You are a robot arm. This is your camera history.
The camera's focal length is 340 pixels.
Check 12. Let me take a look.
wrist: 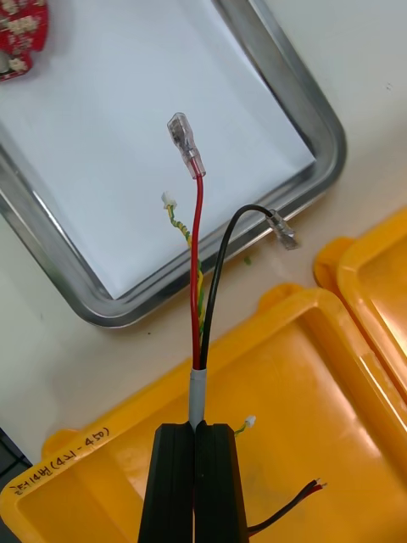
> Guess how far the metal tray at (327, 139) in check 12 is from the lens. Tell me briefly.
About 263 mm.
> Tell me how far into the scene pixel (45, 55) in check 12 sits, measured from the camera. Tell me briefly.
Maybe 271 mm.
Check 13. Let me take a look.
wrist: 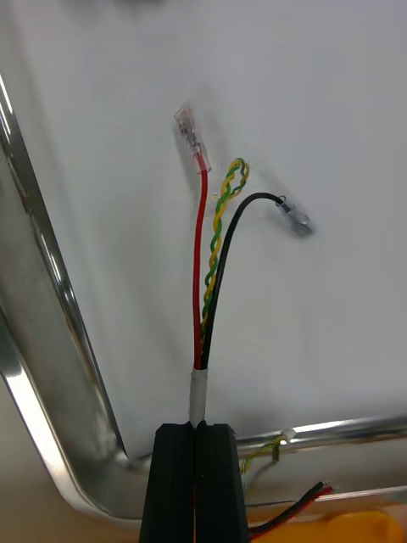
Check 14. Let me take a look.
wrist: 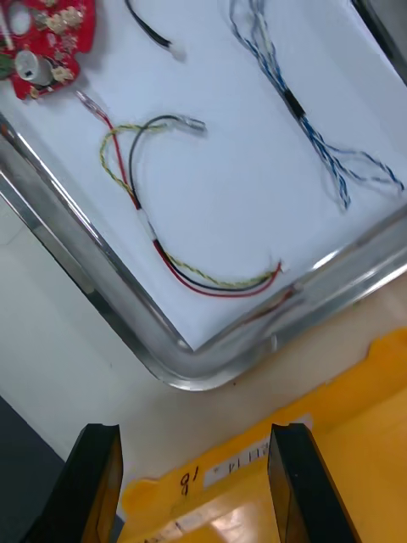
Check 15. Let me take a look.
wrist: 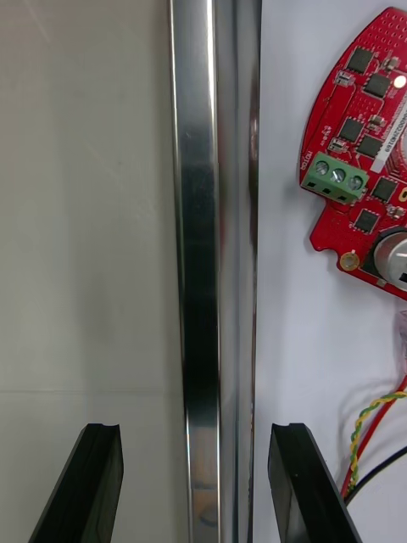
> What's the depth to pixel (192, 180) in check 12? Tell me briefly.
That's 286 mm.
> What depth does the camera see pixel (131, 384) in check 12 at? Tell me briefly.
About 311 mm.
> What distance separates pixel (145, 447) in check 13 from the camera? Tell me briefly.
Around 174 mm.
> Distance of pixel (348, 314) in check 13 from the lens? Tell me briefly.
Around 150 mm.
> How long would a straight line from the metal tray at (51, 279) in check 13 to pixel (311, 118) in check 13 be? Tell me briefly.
About 119 mm, straight-line.
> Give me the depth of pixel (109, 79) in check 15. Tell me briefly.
Roughly 105 mm from the viewpoint.
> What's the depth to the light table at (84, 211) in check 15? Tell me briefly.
116 mm.
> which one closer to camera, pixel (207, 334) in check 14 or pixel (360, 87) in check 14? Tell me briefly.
pixel (360, 87) in check 14
